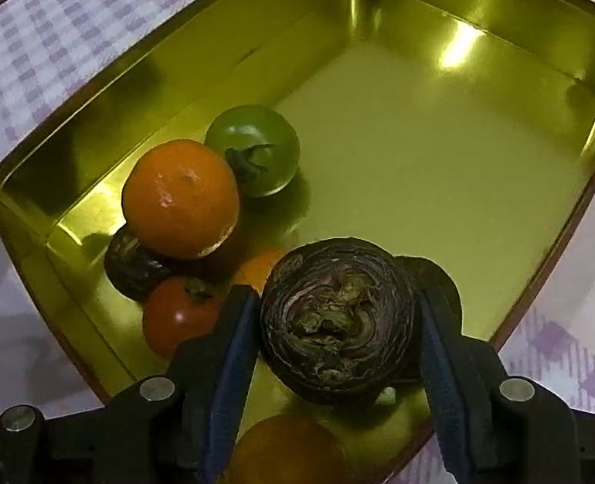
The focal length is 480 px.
Q1. Give me the depth of the point at x=571, y=156.
a. 12.6 inches b. 7.2 inches
A1. b

Q2. Give me the depth of the point at x=340, y=142.
a. 26.4 inches b. 14.6 inches c. 8.1 inches
A2. c

Q3. Give me the depth of the point at x=285, y=403.
a. 6.3 inches b. 2.9 inches
A3. a

